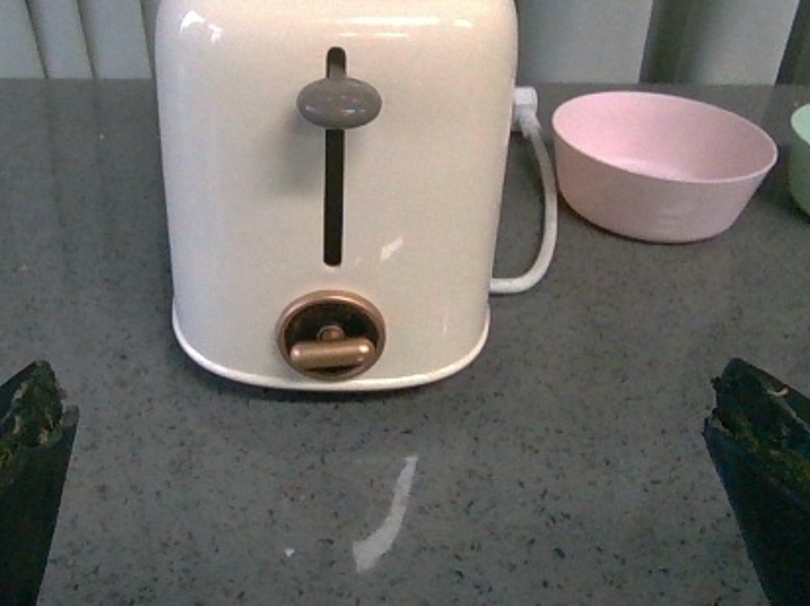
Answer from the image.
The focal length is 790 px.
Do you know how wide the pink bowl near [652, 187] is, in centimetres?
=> 11 cm
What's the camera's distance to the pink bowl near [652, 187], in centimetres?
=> 39 cm
